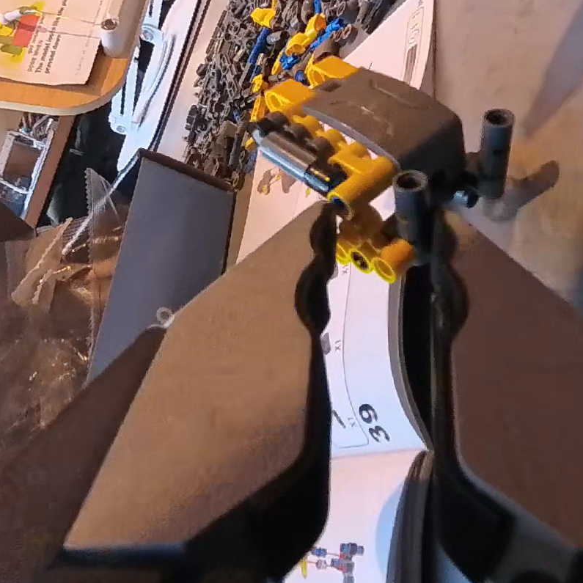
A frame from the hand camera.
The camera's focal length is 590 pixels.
**How far from the camera would you say the spot at pixel [113, 488] is? Tell me briefly.**
Roughly 7.5 centimetres.

**Of the two, the spot at pixel [400, 440] and the spot at pixel [31, 59], which is closest to the camera? Tell me briefly.**
the spot at pixel [400, 440]

**Of the spot at pixel [501, 426] and the spot at pixel [288, 92], which sits deeper in the scene? Answer in a sentence.**
The spot at pixel [288, 92] is the farther one.

**Which sits closer to the camera, the spot at pixel [466, 196] or the spot at pixel [130, 147], in this frame? Answer in a sentence.**
The nearer one is the spot at pixel [466, 196].

**Please compute the straight-line distance between the spot at pixel [400, 440] and the spot at pixel [31, 59]. Answer in a sentence.**
That's roughly 49.4 centimetres.

